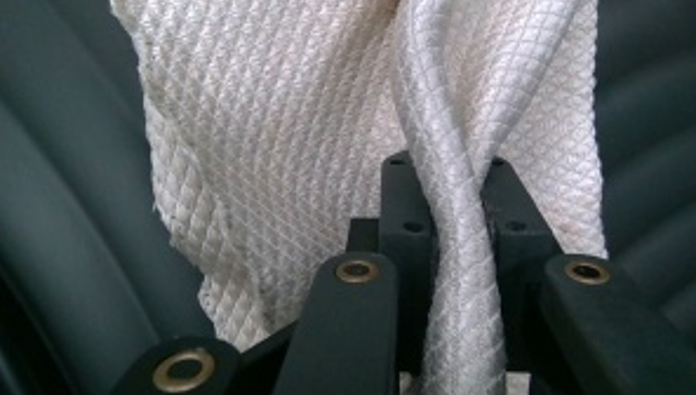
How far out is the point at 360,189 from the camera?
0.137 m

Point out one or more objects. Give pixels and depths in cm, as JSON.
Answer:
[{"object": "cloth", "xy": [370, 62], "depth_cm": 13.1}]

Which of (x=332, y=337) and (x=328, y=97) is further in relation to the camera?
(x=328, y=97)

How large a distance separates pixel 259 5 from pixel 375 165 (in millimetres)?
49

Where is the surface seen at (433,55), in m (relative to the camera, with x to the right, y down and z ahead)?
(0.017, -0.027, 0.096)

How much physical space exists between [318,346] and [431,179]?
39mm

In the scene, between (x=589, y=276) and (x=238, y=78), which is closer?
(x=589, y=276)

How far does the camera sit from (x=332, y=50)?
125 mm

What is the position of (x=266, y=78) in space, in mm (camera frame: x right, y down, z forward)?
(-18, -27, 118)

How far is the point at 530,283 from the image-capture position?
7.7 centimetres

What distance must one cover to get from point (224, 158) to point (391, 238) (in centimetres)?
5.4

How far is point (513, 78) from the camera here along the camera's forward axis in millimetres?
100

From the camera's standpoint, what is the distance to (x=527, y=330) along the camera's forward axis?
78 millimetres

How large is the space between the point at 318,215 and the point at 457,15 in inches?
2.40

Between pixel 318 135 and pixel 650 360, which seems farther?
pixel 318 135

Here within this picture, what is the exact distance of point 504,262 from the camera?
7.8 cm

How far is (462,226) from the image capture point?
0.083 m

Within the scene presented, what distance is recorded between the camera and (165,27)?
0.349 ft
